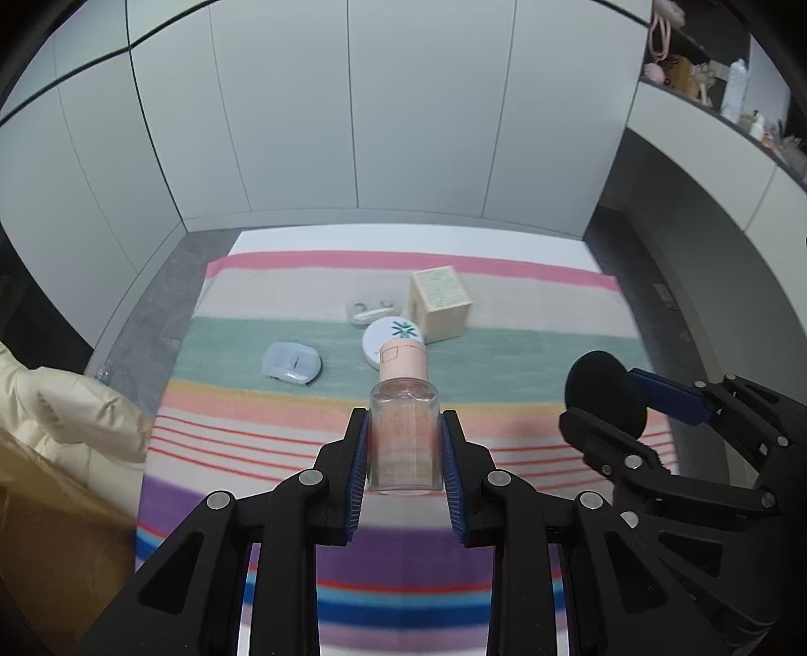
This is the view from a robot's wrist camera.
(1) How broad is the pink cap located at (402, 358)? In millimeters, please.
Solution: approximately 19 mm
(2) The striped cloth located at (402, 588) and the pink cap located at (402, 358): which is further from the camera?
Solution: the striped cloth
